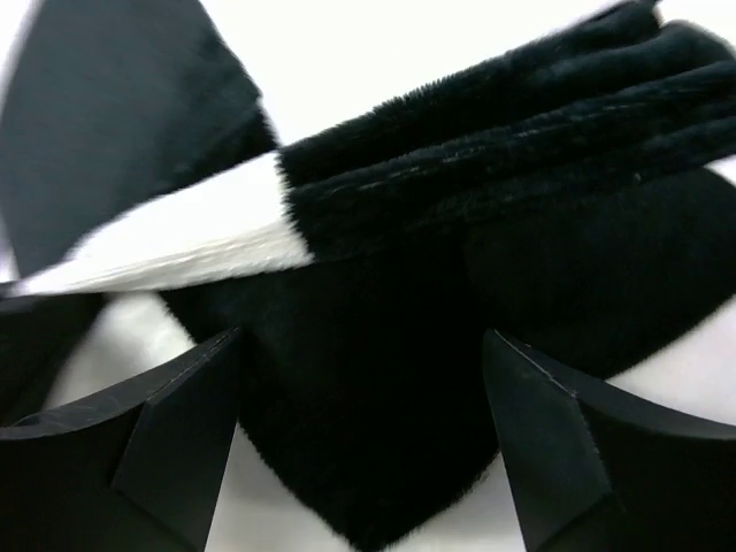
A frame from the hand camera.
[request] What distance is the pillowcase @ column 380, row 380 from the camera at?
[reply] 144 millimeters
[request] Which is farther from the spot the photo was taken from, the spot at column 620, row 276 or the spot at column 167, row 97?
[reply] the spot at column 167, row 97
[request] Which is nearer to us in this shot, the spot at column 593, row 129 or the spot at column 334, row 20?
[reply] the spot at column 593, row 129
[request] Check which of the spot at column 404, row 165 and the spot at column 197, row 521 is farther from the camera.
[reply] the spot at column 404, row 165
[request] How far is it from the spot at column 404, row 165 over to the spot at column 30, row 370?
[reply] 122 millimeters
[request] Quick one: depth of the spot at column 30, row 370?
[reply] 121 millimeters
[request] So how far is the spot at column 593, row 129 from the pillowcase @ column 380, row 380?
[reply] 102 millimeters
